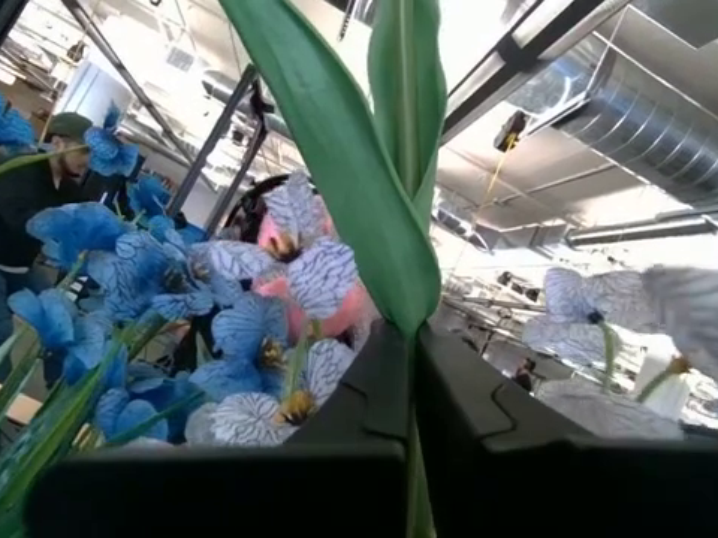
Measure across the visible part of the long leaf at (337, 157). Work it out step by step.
Real span ≈ 1.6 cm
Endpoints: (310, 171), (378, 136)
Apparent span = √((378 − 310)² + (171 − 136)²) = 76 px
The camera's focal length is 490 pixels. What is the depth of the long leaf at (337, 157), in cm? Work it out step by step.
Depth = focal length × real span / apparent span = 490 × 1.6 / 76 = 10.3 cm
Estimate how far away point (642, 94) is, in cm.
246.4
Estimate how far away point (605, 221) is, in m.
4.235
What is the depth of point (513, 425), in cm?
6.2
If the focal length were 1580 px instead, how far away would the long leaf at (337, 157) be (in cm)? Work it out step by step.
Depth = focal length × real span / apparent span = 1580 × 1.6 / 76 = 33.3 cm
